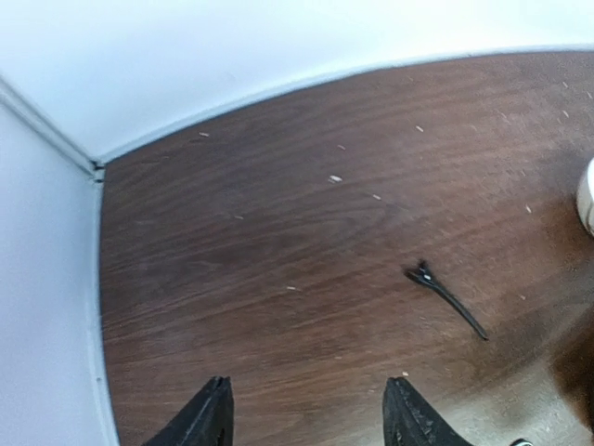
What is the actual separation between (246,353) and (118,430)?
0.730 ft

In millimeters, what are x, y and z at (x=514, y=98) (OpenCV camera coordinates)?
(332, -211, 388)

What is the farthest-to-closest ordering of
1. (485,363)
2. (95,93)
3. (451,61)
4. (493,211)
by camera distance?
(451,61) > (95,93) > (493,211) > (485,363)

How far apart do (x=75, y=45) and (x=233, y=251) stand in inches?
14.26

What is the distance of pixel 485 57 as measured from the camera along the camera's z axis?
1.406 ft

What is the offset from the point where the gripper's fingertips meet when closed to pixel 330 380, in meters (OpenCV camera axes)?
(0.026, 0.099, 0.204)

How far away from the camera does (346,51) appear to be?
427mm

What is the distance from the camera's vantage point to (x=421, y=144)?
0.38 metres

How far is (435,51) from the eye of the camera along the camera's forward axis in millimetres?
444

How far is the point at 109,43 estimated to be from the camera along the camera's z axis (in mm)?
310

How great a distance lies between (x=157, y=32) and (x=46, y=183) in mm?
292

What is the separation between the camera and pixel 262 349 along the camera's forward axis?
1.046ft

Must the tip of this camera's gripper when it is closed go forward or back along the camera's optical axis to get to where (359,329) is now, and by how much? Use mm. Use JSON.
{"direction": "forward", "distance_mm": 219}

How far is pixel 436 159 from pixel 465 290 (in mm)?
169

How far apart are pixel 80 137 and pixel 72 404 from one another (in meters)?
0.43

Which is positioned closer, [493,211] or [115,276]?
[493,211]

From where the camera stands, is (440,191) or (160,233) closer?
(440,191)

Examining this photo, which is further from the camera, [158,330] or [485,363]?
[158,330]

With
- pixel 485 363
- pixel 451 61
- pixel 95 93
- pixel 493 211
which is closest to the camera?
pixel 485 363

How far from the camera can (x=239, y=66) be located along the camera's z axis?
0.41 metres

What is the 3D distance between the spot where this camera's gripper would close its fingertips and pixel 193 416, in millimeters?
40

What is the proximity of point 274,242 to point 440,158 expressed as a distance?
9.27 inches

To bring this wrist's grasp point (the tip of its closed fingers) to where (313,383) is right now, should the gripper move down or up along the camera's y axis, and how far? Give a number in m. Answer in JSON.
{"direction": "down", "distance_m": 0.103}

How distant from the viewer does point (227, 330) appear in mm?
332

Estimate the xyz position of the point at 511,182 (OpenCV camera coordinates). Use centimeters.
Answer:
(26.9, -6.4, 34.2)

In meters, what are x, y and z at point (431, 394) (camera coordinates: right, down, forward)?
(0.130, 0.167, 0.274)

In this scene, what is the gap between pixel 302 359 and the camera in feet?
1.01
